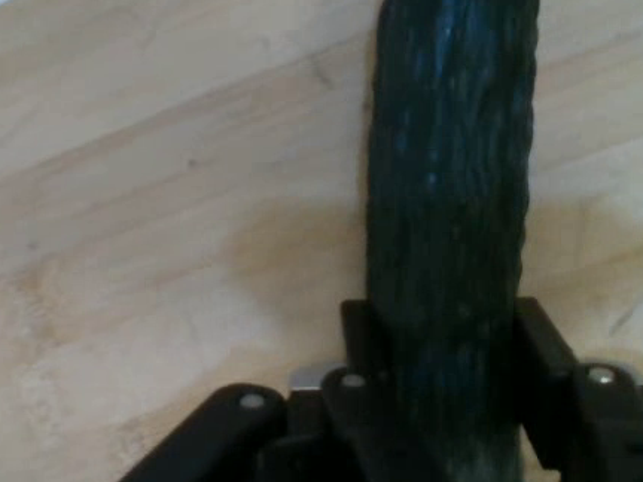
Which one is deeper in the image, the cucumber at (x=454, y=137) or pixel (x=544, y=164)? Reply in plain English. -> Pixel (x=544, y=164) is farther.
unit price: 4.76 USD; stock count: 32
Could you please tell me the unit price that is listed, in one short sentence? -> The unit price is 4.76 USD.
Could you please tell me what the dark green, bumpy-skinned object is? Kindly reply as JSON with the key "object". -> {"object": "cucumber"}
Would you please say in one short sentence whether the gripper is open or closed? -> The gripper is open, with its fingers apart on either side of an object.
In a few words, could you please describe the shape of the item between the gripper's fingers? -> Long and roughly cylindrical
